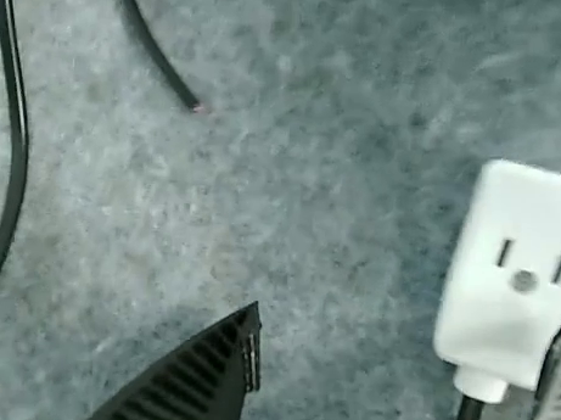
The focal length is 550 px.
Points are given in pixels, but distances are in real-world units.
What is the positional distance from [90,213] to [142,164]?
2.3cm

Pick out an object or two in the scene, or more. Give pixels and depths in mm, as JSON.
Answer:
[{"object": "white outlet socket", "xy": [531, 273], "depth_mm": 125}]

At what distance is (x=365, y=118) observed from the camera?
0.488 ft

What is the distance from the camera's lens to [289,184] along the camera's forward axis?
0.153m

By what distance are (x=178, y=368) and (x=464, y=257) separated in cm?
7.1

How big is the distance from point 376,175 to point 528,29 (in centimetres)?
5.1

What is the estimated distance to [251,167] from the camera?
0.156 metres

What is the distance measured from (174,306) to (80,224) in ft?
0.127

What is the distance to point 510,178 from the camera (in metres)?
0.128

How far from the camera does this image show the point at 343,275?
14.9cm

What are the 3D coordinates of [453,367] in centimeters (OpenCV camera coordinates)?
(4.5, 4.1, 14.2)

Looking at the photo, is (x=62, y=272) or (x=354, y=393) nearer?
(x=354, y=393)

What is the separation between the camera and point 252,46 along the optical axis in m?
0.156

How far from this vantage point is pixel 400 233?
0.146 m

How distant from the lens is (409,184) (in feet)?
0.479

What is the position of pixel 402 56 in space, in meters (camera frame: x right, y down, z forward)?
(0.032, -0.040, 0.147)

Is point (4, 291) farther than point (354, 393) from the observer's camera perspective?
Yes
